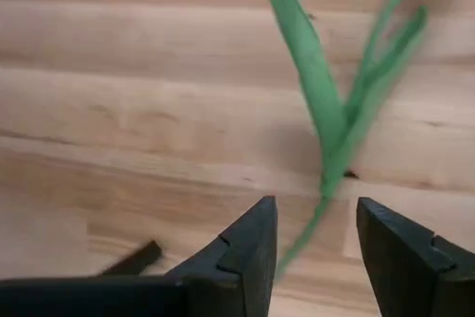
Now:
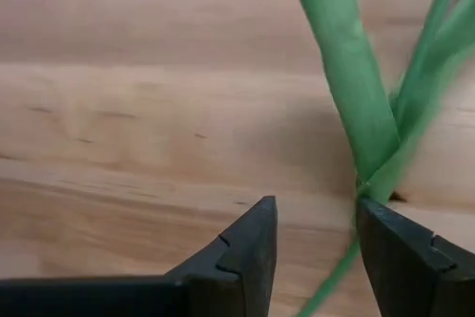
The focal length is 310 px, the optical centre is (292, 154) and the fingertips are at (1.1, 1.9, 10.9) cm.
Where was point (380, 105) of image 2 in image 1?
[338, 112]
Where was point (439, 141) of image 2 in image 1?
[378, 138]
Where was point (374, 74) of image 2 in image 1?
[334, 92]
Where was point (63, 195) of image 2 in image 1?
[111, 172]
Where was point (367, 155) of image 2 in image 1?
[330, 144]
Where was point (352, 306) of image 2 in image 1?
[321, 253]
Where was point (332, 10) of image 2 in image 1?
[302, 45]
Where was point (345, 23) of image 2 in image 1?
[311, 54]
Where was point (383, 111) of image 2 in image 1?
[341, 116]
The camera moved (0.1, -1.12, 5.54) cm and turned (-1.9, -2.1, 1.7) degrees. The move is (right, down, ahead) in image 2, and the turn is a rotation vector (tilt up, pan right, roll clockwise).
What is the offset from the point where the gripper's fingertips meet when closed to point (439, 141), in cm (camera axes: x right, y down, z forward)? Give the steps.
Match in image 1: (378, 138)
Lens distortion: small
Corrected for the turn = (378, 138) rotated by (1.9, 2.1, -1.7) degrees = (390, 125)
Disparity in x = 390 - 439 = -49 px
Pixels from centre = 390 - 292 = 98 px
Depth = (focal length * move right - pixels from centre * move ahead) / disparity = (310 * 0.1 - 98 * 5.54) / (-49) = (31 - 542.92) / (-49) = -511.92 / (-49) = 10.4 cm
Right of the camera = (x - centre x) * depth / focal length = (439 - 292) * 10.4 / 310 = 4.9 cm
Down from the camera = (y - centre y) * depth / focal length = (141 - 154) * 10.4 / 310 = -0.4 cm
Offset = (right, down, depth) - fingertips = (4.9, -0.4, 10.4) - (1.1, 1.9, 10.9) = (3.8, -2.3, -0.5) cm
Would closing now pinch that exact spot? no
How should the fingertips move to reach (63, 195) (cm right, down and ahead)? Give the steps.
Match in image 1: (111, 172)
Lens distortion: small
Corrected for the turn = (111, 172) rotated by (1.9, 2.1, -1.7) degrees = (127, 167)
Disparity in x = 127 - 63 = 64 px
Pixels from centre = 127 - 292 = -165 px
Depth = (focal length * move right - pixels from centre * move ahead) / disparity = (310 * 0.1 - (-165) * 5.54) / 64 = (31 - (-914.1)) / 64 = 945.1 / 64 = 14.8 cm
Right of the camera ~ -11.1 cm
Down from the camera ~ 2.0 cm
Offset = (right, down, depth) - fingertips = (-11.1, 2.0, 14.8) - (1.1, 1.9, 10.9) = (-12.2, 0.1, 3.9) cm
Would closing now pinch that exact spot? no
